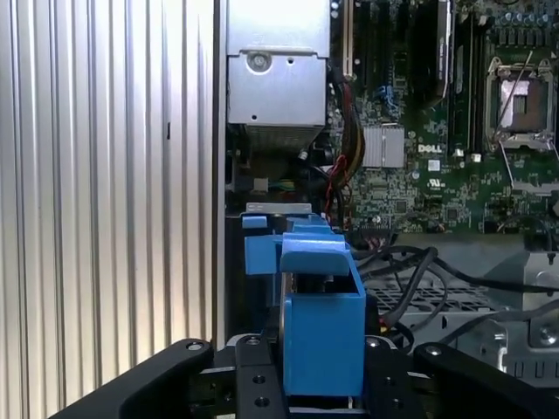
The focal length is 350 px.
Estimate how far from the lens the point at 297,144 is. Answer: It's roughly 0.295 metres from the lens.
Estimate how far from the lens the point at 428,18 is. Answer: It's roughly 0.324 metres from the lens.
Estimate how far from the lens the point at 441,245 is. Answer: It's roughly 0.394 metres from the lens.
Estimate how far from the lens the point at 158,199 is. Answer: It's roughly 0.376 metres from the lens.
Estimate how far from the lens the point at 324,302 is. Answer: It's roughly 0.107 metres from the lens.
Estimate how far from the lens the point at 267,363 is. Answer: It's roughly 0.102 metres from the lens.
